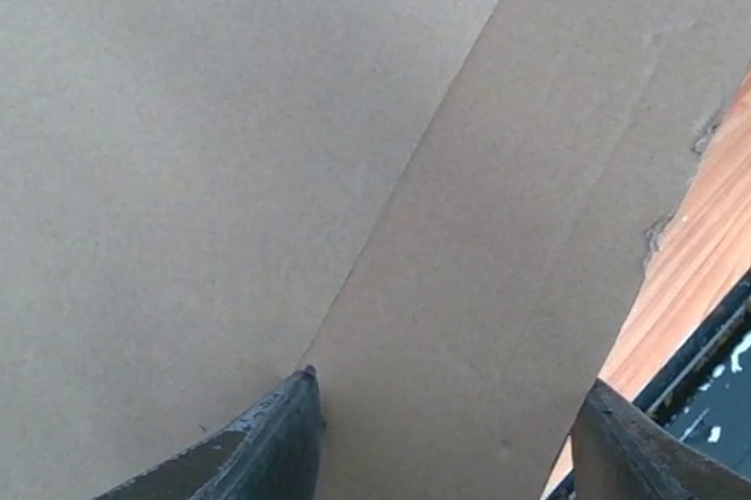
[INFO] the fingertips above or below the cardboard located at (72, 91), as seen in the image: below
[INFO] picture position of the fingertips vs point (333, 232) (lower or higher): lower
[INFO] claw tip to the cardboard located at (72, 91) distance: 14 centimeters
